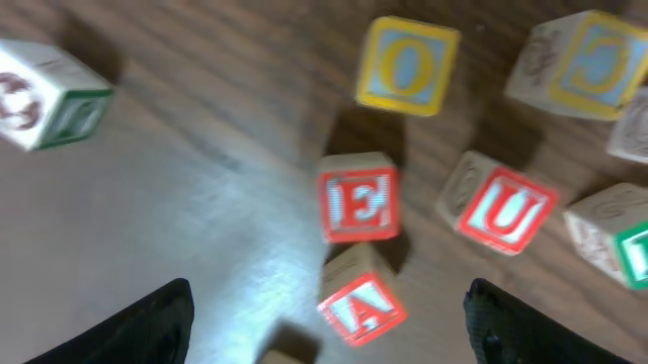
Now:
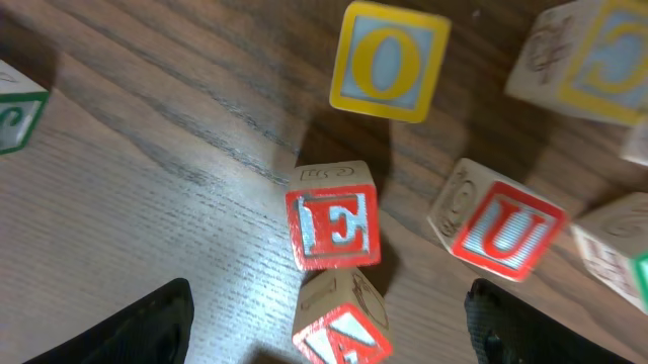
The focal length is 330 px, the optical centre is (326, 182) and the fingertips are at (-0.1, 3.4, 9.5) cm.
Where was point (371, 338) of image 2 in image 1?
[388, 305]
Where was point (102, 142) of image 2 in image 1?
[155, 135]
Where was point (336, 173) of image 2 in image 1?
[360, 160]
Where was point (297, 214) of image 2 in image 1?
[325, 194]
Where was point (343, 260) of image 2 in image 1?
[365, 234]
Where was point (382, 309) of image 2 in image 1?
[396, 284]
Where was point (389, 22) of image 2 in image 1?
[408, 34]
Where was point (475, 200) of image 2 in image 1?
[479, 182]
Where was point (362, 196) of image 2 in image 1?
[385, 178]
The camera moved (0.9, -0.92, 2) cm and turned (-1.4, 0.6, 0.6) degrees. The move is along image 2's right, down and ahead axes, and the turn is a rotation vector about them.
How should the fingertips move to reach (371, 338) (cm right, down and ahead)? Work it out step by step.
Same point in image 1: (388, 305)
Lens distortion: small
With the camera's turn undone = (388, 305) rotated by (1.4, -0.6, -0.6) degrees = (385, 295)
Shift in y = 295 - 338 = -43 px
Pixels from centre = 295 - 182 = 113 px
Depth = (focal length * move down - pixels from centre * move ahead) / shift = (330 * (-0.92) - 113 * 2) / (-43) = (-303.6 - 226) / (-43) = -529.6 / (-43) = 12.3 cm
Right of the camera = (x - centre x) * depth / focal length = (371 - 326) * 12.3 / 330 = 1.7 cm
Down from the camera = (y - centre y) * depth / focal length = (338 - 182) * 12.3 / 330 = 5.8 cm
Offset = (right, down, depth) - fingertips = (1.7, 5.8, 12.3) - (-0.1, 3.4, 9.5) = (1.8, 2.4, 2.8) cm
Would closing now pinch that exact spot? no
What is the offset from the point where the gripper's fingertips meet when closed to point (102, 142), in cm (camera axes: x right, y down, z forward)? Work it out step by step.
Same point in image 1: (155, 135)
Lens distortion: small
With the camera's turn undone = (155, 135) rotated by (1.4, -0.6, -0.6) degrees = (149, 128)
Shift in x = 149 - 102 = 47 px
Pixels from centre = 149 - 326 = -177 px
Depth = (focal length * move right - pixels from centre * move ahead) / shift = (330 * 0.9 - (-177) * 2) / 47 = (297 - (-354)) / 47 = 651 / 47 = 13.9 cm
Right of the camera = (x - centre x) * depth / focal length = (102 - 326) * 13.9 / 330 = -9.4 cm
Down from the camera = (y - centre y) * depth / focal length = (142 - 182) * 13.9 / 330 = -1.7 cm
Offset = (right, down, depth) - fingertips = (-9.4, -1.7, 13.9) - (-0.1, 3.4, 9.5) = (-9.3, -5.1, 4.4) cm
Would closing now pinch that exact spot? no
